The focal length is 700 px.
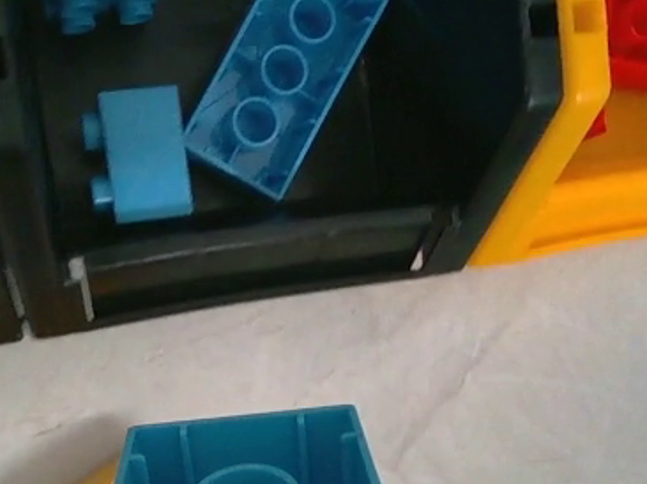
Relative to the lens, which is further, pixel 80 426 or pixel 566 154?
pixel 80 426

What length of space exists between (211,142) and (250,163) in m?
0.012

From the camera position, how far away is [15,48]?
4.76 inches

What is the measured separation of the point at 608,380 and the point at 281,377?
0.409ft

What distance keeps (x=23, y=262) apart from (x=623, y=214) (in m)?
0.166

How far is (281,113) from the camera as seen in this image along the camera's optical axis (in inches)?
7.67

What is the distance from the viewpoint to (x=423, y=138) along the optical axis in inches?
7.76

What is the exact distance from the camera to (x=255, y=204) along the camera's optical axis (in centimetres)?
19.6

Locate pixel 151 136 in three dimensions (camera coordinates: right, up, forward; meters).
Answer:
(-0.042, 0.026, 0.170)

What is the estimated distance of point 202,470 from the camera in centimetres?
9.4

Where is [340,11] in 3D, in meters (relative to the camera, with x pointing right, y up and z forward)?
(0.004, 0.063, 0.199)

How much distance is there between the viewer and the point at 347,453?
0.094m

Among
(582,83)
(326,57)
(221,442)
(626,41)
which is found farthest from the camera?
(626,41)

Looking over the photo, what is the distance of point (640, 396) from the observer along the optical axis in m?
0.265

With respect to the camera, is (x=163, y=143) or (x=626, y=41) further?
(x=626, y=41)

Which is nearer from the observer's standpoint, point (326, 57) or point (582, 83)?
point (582, 83)

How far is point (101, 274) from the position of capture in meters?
0.157

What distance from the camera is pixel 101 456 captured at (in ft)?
0.654

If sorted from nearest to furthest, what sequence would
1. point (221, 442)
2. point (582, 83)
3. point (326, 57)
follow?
point (221, 442) → point (582, 83) → point (326, 57)

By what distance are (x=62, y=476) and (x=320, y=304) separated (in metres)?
0.095

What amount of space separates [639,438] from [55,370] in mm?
212

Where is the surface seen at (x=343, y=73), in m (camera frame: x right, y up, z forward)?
(0.005, 0.045, 0.194)

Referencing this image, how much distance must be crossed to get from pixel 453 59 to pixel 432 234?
44 millimetres
